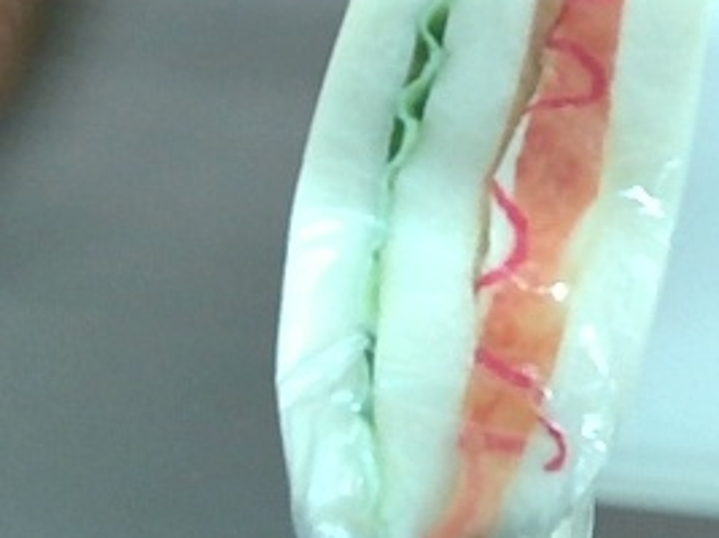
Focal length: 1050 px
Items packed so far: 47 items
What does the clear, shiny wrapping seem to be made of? thin clear plastic
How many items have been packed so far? 47 items
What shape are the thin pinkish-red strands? They are thin, curved and wavy, like bits of string.
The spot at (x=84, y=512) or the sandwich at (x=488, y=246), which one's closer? sandwich at (x=488, y=246)
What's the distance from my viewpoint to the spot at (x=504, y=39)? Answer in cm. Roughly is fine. 13
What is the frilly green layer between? two slices of white bread
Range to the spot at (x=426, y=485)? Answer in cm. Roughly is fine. 12
